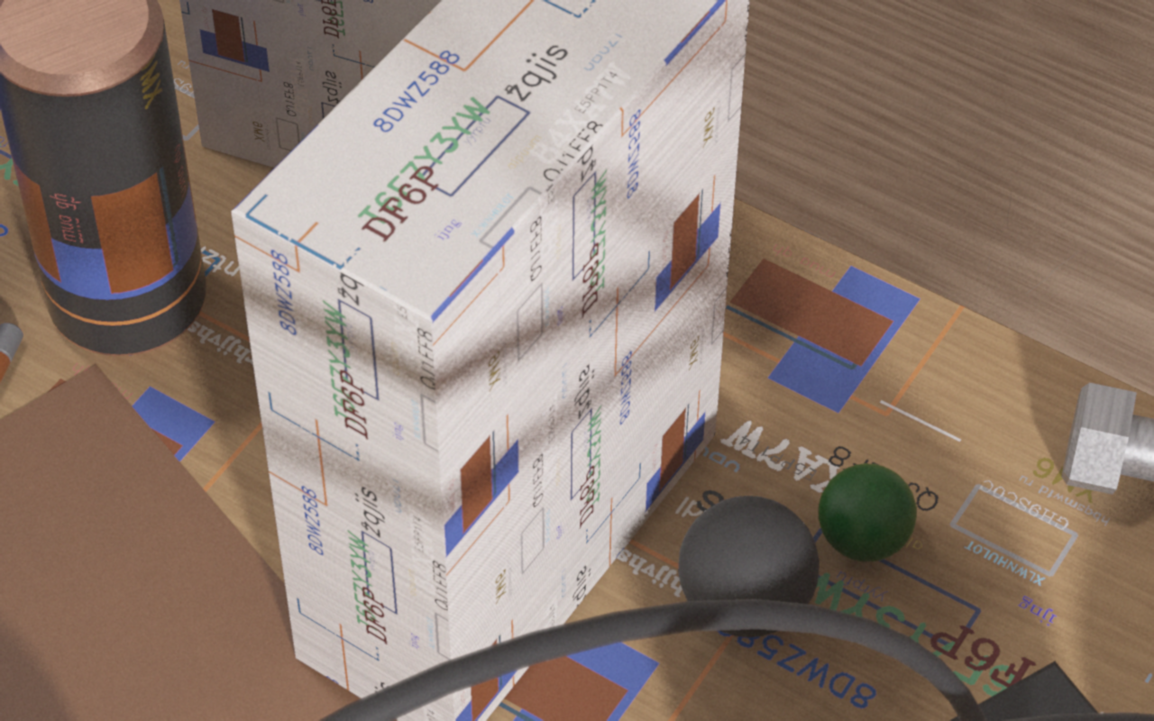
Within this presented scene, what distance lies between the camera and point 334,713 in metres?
0.45

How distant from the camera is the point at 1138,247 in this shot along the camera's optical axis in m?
1.88

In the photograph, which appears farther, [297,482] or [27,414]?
[27,414]

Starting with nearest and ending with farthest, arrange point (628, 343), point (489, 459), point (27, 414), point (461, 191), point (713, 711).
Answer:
point (461, 191) → point (489, 459) → point (628, 343) → point (713, 711) → point (27, 414)

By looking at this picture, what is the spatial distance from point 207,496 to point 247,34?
0.15m

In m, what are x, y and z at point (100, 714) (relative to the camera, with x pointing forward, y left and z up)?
(0.825, 0.143, -0.106)

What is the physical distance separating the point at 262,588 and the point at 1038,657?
239 mm

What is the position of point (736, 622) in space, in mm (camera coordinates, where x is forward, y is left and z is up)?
(513, -30, -49)

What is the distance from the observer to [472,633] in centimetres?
77.7

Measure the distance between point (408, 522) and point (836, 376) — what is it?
0.22 metres

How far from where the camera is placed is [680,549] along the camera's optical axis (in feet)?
2.73

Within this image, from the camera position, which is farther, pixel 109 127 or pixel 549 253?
pixel 109 127

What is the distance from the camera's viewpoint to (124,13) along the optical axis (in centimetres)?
81.6

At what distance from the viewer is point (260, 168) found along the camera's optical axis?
957mm

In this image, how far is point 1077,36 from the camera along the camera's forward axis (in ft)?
6.56

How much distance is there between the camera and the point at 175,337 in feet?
2.97

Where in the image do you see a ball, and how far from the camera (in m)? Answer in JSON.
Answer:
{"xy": [748, 556], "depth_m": 0.812}
